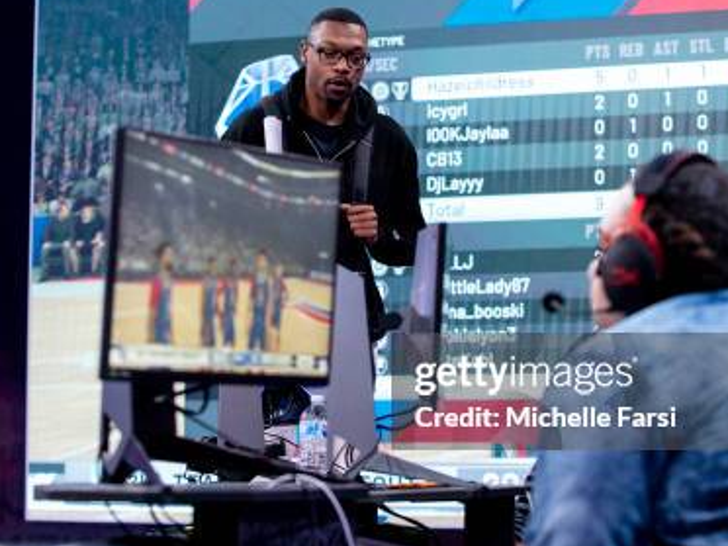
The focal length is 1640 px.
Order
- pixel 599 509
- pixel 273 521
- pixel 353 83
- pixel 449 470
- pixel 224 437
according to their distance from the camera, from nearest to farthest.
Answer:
pixel 599 509, pixel 273 521, pixel 224 437, pixel 353 83, pixel 449 470

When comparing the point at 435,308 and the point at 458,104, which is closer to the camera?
the point at 435,308

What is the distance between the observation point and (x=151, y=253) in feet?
7.24

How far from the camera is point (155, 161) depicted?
2213 mm

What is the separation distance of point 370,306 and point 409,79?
86.9 inches

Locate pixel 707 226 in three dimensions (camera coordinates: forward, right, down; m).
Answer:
(1.89, 0.39, -0.05)

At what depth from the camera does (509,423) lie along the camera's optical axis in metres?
5.42

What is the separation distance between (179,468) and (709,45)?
2253mm

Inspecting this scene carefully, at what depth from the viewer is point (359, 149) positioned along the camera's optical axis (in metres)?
3.79

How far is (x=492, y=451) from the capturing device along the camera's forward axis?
5375mm

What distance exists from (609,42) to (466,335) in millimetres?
1081

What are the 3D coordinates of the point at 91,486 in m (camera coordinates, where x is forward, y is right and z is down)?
(2.24, -0.37, 0.29)

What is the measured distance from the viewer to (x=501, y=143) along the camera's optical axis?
219 inches

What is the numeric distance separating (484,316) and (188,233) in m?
3.29

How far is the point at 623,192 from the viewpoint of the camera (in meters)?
2.03

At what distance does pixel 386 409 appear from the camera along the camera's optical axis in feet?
17.6

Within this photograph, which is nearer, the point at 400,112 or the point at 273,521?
the point at 273,521

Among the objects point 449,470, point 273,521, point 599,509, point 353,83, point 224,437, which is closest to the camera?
point 599,509

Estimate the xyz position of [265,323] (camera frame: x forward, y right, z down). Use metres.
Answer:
(2.39, -0.14, 0.07)

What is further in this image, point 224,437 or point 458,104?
point 458,104

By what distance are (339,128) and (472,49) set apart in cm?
183

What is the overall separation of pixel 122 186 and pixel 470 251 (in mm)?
3429

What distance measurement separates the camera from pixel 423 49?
5.60 meters
